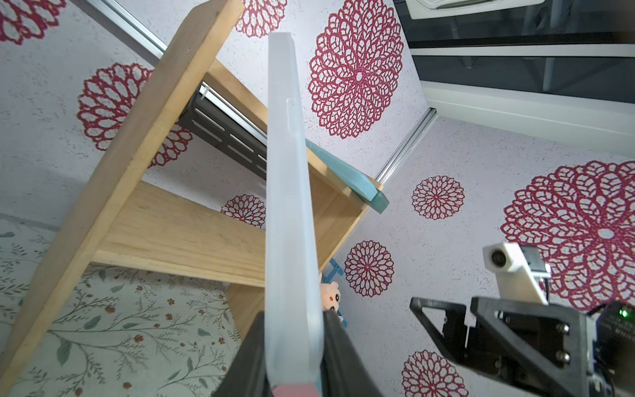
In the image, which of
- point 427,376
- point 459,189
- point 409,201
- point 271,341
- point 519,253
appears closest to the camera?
point 271,341

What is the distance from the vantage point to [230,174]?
2.145 feet

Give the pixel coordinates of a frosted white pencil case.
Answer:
[290, 206]

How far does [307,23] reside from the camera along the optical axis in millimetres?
569

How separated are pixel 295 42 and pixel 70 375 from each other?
725mm

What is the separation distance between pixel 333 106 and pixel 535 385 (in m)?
0.676

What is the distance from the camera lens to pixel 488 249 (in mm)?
290

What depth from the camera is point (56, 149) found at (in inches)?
17.77

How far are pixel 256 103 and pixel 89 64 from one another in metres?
0.414

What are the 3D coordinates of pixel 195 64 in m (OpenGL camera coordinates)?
(-0.098, 0.114, -0.205)

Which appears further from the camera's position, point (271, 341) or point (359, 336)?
point (359, 336)

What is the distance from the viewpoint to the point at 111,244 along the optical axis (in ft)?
0.833

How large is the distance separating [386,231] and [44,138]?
1.001m

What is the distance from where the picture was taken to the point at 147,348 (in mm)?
387

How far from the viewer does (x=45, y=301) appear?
23.5cm

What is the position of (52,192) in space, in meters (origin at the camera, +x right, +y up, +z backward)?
(-0.532, 0.009, -0.472)

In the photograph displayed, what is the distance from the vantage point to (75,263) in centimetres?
23.0

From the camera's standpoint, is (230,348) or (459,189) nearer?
(230,348)
